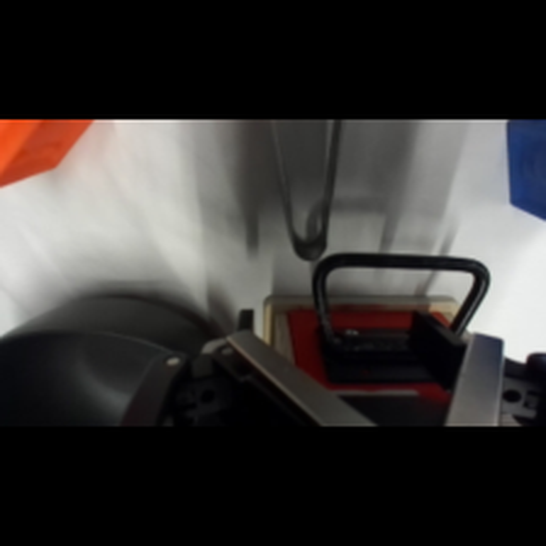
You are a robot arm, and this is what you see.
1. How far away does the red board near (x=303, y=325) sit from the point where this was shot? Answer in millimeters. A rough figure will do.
208
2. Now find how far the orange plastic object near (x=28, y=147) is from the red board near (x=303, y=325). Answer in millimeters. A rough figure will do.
178
